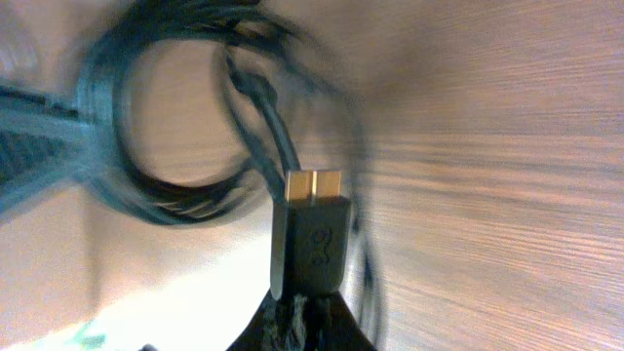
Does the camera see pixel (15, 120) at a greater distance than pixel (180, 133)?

No

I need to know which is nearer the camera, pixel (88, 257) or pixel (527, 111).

Pixel (527, 111)

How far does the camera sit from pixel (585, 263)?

15.7 cm

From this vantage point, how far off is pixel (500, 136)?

17.8 cm

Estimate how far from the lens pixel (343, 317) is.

6.6 cm

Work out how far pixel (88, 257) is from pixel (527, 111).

97.6 cm

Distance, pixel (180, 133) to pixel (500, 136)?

38.4 cm

